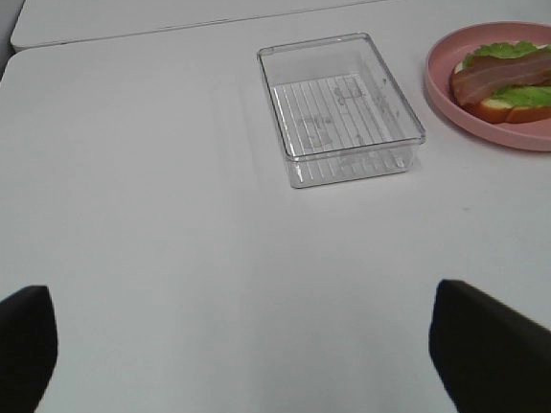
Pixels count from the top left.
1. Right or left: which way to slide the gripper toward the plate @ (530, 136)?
right
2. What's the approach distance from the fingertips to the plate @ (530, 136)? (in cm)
34.6
